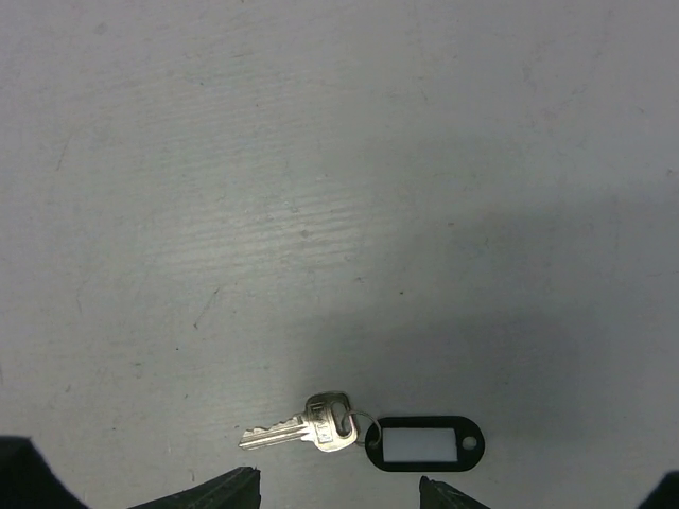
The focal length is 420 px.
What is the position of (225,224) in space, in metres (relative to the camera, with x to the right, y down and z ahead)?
(-0.047, -0.012, 0.174)

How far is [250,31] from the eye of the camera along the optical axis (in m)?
0.16

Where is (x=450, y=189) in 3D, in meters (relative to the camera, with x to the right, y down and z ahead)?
(0.043, -0.024, 0.160)

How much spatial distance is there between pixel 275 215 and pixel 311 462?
0.11m

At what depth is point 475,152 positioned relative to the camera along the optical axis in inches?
6.18

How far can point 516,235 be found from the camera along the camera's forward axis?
6.22 inches

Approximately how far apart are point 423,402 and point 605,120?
0.13m

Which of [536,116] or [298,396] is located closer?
[536,116]

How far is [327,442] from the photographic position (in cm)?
17.2

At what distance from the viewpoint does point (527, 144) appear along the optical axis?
15.4 cm

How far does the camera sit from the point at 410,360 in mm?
168

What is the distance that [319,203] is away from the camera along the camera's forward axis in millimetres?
167

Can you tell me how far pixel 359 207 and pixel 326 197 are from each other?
0.01 metres

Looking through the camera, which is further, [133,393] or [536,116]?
[133,393]

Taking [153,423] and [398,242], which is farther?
[153,423]

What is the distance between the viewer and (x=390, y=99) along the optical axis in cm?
15.9

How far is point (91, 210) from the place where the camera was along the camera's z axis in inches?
7.16

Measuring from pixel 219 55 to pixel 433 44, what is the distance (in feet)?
0.28

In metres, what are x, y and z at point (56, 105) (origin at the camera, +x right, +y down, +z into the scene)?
(-0.122, -0.064, 0.179)

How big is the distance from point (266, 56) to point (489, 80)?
8.6cm

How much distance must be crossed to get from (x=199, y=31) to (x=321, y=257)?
104mm
